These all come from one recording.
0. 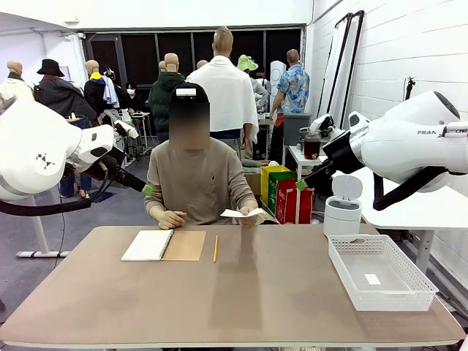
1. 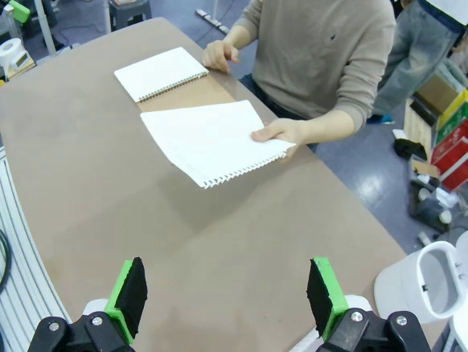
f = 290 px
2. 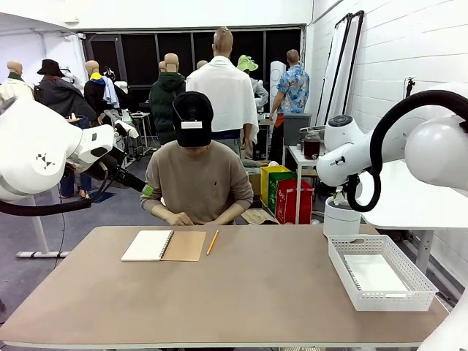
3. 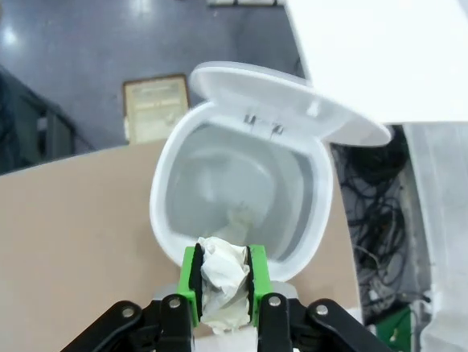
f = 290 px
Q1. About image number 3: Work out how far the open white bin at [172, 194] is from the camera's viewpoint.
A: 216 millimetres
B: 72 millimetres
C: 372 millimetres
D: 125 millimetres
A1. A

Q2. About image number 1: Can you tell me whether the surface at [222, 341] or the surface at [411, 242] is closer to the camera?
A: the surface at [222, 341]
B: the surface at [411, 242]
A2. A

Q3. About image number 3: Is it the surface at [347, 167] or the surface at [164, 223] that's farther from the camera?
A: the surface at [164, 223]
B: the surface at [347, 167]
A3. B

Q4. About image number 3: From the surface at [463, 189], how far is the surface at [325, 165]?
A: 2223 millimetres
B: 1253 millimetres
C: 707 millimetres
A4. B

